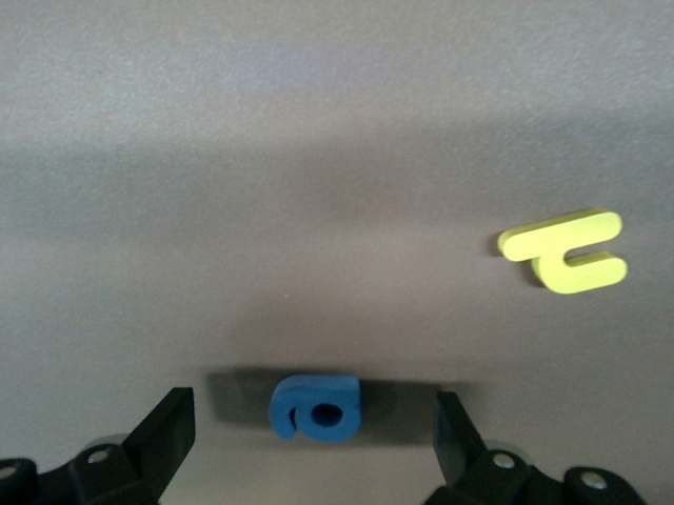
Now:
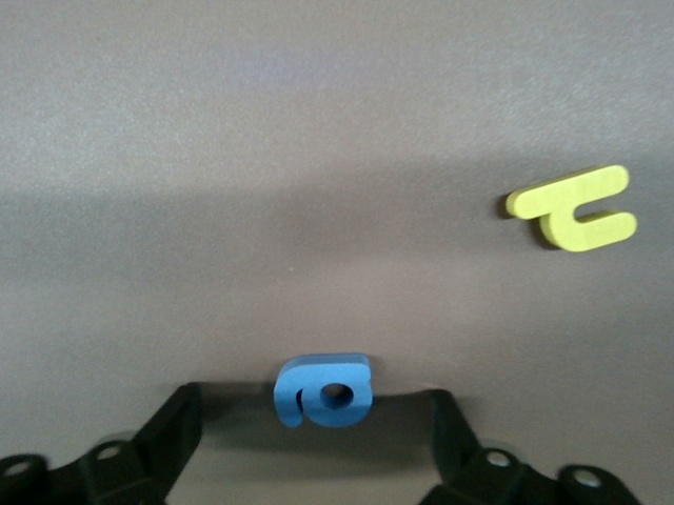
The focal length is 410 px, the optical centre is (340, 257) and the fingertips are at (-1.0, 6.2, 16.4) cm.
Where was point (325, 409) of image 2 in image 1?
[317, 427]
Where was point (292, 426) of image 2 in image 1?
[287, 437]
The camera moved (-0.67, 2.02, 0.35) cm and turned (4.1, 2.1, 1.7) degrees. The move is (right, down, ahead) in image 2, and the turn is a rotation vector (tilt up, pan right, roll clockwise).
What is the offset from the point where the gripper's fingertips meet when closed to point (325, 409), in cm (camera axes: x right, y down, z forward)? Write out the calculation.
In image 1: (317, 427)
Lens distortion: small
Without the rotation = (317, 427) rotated by (-4.1, -2.1, -1.7) degrees = (307, 464)
Parallax in y = 464 - 409 = 55 px
Pixels from centre = 464 - 257 = 207 px
Depth = (focal length * move down - pixels from centre * move ahead) / parallax = (410 * 2.02 - 207 * 0.35) / 55 = (828.2 - 72.45) / 55 = 755.75 / 55 = 13.7 cm
Right of the camera = (x - centre x) * depth / focal length = (325 - 340) * 13.7 / 410 = -0.5 cm
Down from the camera = (y - centre y) * depth / focal length = (409 - 257) * 13.7 / 410 = 5.1 cm
From the fingertips = (right, down, depth) - fingertips = (-0.5, 5.1, 13.7) - (-1.0, 6.2, 16.4) = (0.5, -1.1, -2.7) cm
Would closing now pinch that exact spot? maybe
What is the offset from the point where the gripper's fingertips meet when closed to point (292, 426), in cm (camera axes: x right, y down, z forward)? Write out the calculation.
In image 1: (287, 437)
Lens distortion: small
Without the rotation = (287, 437) rotated by (-4.1, -2.1, -1.7) degrees = (276, 476)
Parallax in y = 476 - 426 = 50 px
Pixels from centre = 476 - 257 = 219 px
Depth = (focal length * move down - pixels from centre * move ahead) / parallax = (410 * 2.02 - 219 * 0.35) / 50 = (828.2 - 76.65) / 50 = 751.55 / 50 = 15.0 cm
Right of the camera = (x - centre x) * depth / focal length = (292 - 340) * 15.0 / 410 = -1.8 cm
Down from the camera = (y - centre y) * depth / focal length = (426 - 257) * 15.0 / 410 = 6.2 cm
From the fingertips = (right, down, depth) - fingertips = (-1.8, 6.2, 15.0) - (-1.0, 6.2, 16.4) = (-0.8, 0.0, -1.4) cm
Would closing now pinch that exact spot? yes
